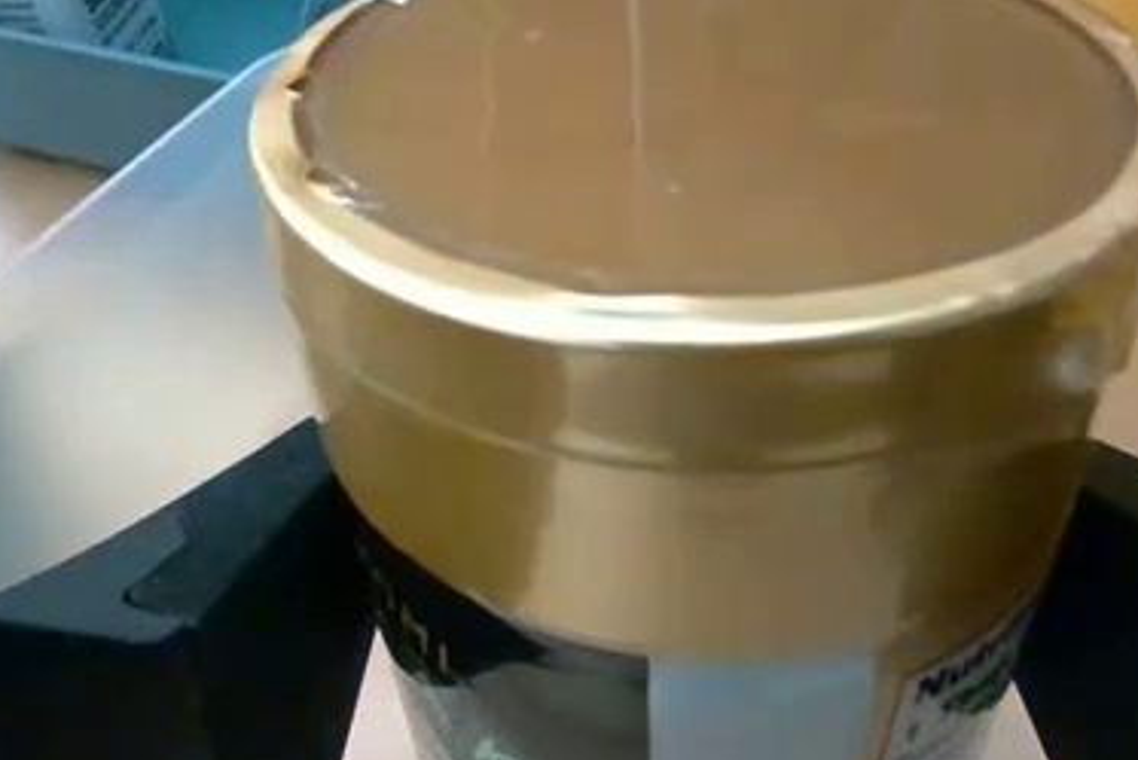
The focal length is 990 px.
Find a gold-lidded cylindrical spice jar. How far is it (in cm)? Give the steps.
Pixel: (715, 181)
Edge pixels: (309, 363), (1118, 363)
Size in pixels = 1118 - 309 = 809 px
Physical size ≈ 4.9 cm
Distance from the camera = focal length * physical size / size in pixels = 990 * 4.9 / 809 = 6.0 cm
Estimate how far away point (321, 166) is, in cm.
6.3
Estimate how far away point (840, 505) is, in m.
0.05
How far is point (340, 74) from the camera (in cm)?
7.2
